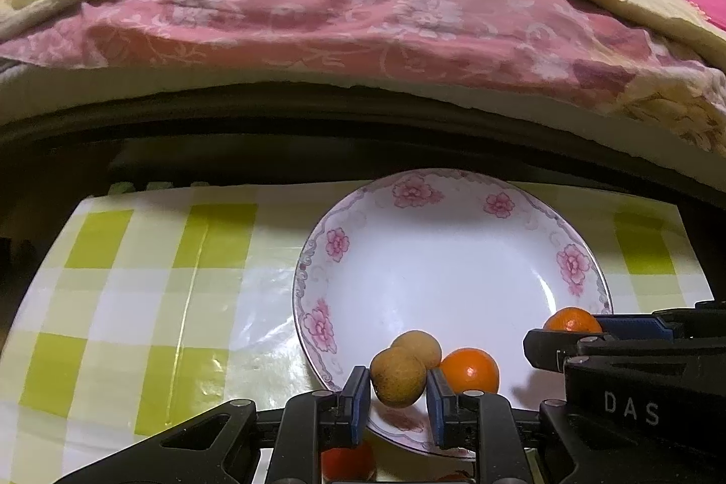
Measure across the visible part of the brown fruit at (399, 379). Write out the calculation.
True span ≈ 2.4 cm
Edges: (388, 348), (409, 405)
Span in the image = √((409 - 388)² + (405 - 348)²) = 61 px
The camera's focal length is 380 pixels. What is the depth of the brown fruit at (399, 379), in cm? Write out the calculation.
Distance from the camera = focal length · true span / span in the image = 380 · 2.4 / 61 = 15.0 cm
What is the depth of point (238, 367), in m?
0.191
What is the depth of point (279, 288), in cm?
22.0
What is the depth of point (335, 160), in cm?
25.6
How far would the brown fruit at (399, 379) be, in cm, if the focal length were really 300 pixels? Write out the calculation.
Distance from the camera = focal length · true span / span in the image = 300 · 2.4 / 61 = 11.8 cm
